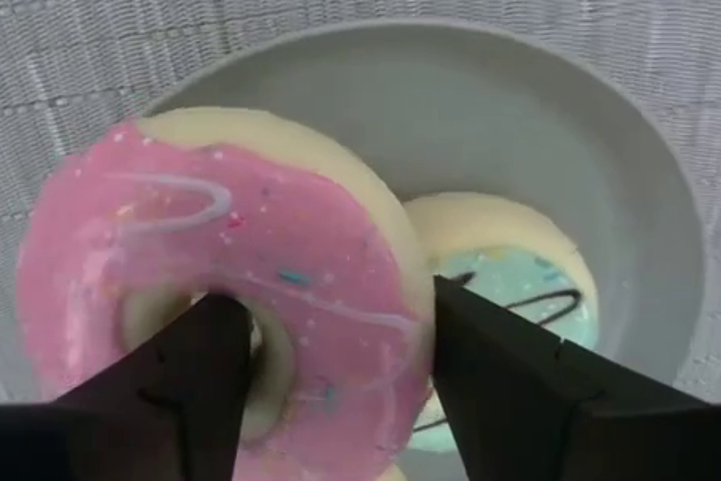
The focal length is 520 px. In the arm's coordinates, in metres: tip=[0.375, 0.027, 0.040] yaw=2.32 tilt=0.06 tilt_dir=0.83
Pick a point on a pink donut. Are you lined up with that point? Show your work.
Pink donut: pixel (231, 261)
Going straight down, the gripper lands at: (337, 293)
Gap right in the picture ≈ -0.020 m
Gap up in the picture ≈ 0.020 m
Picture right, in the arm's axes = (cos(yaw), sin(yaw)) = (cos(2.32), sin(2.32)) = (-0.681, 0.732)
Picture up, in the arm's axes = (-sin(yaw), cos(yaw)) = (-0.732, -0.681)
Move = gap right · picture right + gap up · picture up = -0.020 · (-0.681, 0.732) + 0.020 · (-0.732, -0.681) = (-0.001, -0.028) m
New position = tip + move = (0.375, 0.027) + (-0.001, -0.028) = (0.374, -0.001) m
Length of the move = √((-0.001)² + (-0.028)²) = 0.028 m
Lined up (within 0.02 m)? 0.028 ≥ 0.02, so no
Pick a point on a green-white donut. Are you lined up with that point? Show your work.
Green-white donut: pixel (508, 291)
Going straight down, the gripper lands at: (337, 293)
Gap right in the picture ≈ 0.046 m
Gap up in the picture ≈ -0.011 m
Picture right, in the arm's axes = (cos(yaw), sin(yaw)) = (cos(2.32), sin(2.32)) = (-0.681, 0.732)
Picture up, in the arm's axes = (-sin(yaw), cos(yaw)) = (-0.732, -0.681)
Move = gap right · picture right + gap up · picture up = 0.046 · (-0.681, 0.732) + (-0.011) · (-0.732, -0.681) = (-0.023, 0.041) m
New position = tip + move = (0.375, 0.027) + (-0.023, 0.041) = (0.352, 0.068) m
Length of the move = √((-0.023)² + 0.041²) = 0.047 m
Lined up (within 0.02 m)? 0.047 ≥ 0.02, so no
